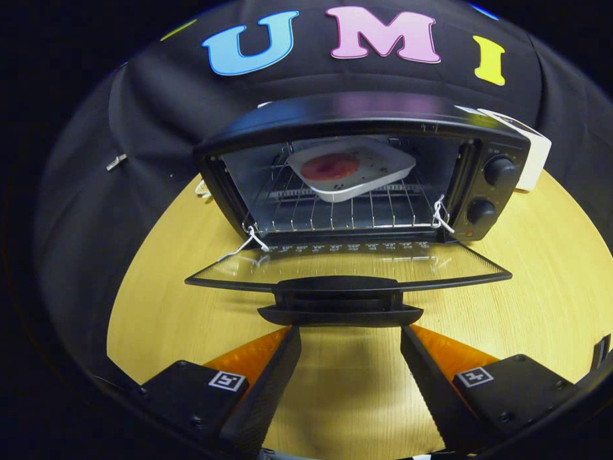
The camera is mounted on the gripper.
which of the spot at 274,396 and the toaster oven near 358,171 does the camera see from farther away the toaster oven near 358,171
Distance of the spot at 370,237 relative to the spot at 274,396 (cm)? roughly 21.9 cm
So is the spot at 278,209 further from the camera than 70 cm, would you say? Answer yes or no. no
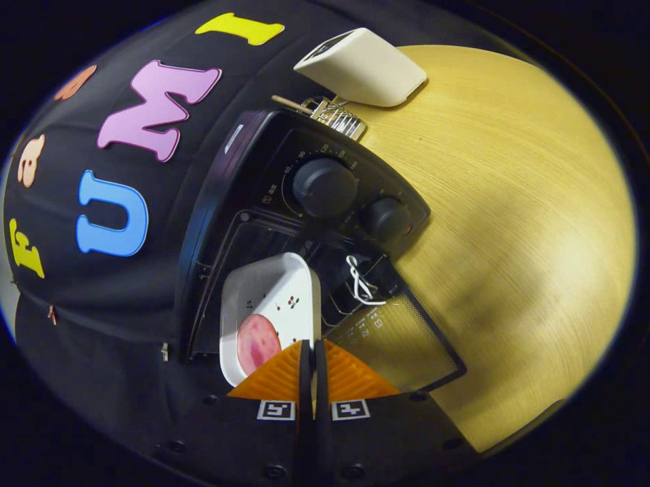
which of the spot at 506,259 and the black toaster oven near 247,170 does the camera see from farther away the spot at 506,259
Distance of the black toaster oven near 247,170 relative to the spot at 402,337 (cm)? roughly 22.7 cm
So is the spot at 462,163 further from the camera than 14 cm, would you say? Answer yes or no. yes
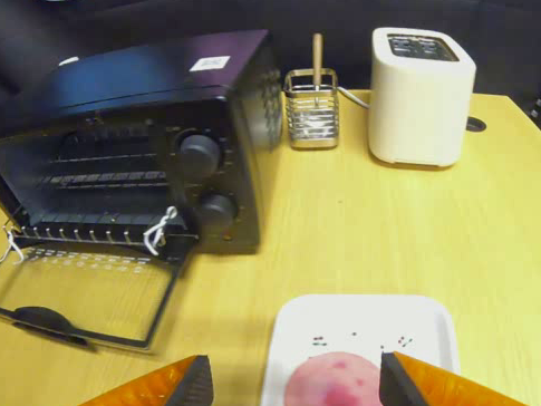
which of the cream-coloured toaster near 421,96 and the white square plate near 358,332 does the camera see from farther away the cream-coloured toaster
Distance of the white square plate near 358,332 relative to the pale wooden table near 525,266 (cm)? roughly 19.4 cm
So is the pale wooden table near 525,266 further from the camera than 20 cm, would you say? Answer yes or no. yes
